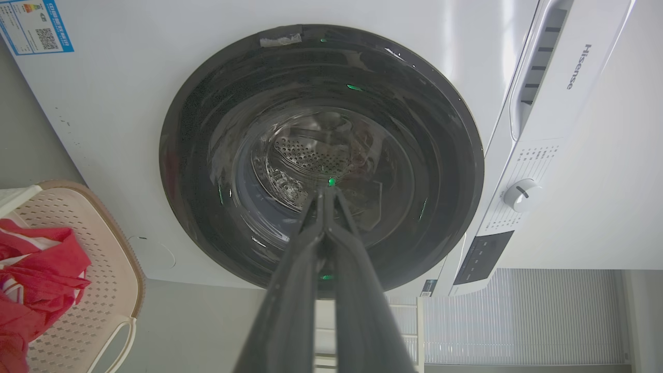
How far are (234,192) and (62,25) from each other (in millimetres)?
337

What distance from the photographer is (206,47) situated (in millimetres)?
328

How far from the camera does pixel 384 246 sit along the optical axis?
47.5cm

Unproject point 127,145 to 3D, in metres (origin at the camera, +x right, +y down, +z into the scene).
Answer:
(-0.346, -0.057, 0.420)

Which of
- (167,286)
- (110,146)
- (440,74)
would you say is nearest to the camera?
(440,74)

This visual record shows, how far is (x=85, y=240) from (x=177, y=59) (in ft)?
1.123

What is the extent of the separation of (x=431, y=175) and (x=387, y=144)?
8.3 cm

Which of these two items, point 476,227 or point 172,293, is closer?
point 476,227

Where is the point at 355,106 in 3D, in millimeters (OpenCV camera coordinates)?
(33, -102, 358)

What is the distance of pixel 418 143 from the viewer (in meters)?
0.369

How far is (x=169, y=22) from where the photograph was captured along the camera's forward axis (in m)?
0.317

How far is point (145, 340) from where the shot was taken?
650 mm

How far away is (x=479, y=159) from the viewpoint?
0.355 meters

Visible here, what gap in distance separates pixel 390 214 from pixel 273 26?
1.134ft

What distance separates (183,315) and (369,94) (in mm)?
903

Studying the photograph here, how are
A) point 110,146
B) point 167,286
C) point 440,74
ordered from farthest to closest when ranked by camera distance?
point 167,286 > point 110,146 > point 440,74

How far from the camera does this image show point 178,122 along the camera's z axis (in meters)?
0.355

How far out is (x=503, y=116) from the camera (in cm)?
36.1

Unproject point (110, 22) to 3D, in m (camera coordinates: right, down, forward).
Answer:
(-0.296, -0.209, 0.322)

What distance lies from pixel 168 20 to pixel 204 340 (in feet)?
3.417

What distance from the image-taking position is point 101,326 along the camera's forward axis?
0.430 m

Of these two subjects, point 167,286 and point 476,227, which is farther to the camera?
point 167,286

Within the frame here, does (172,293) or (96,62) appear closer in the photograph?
(96,62)
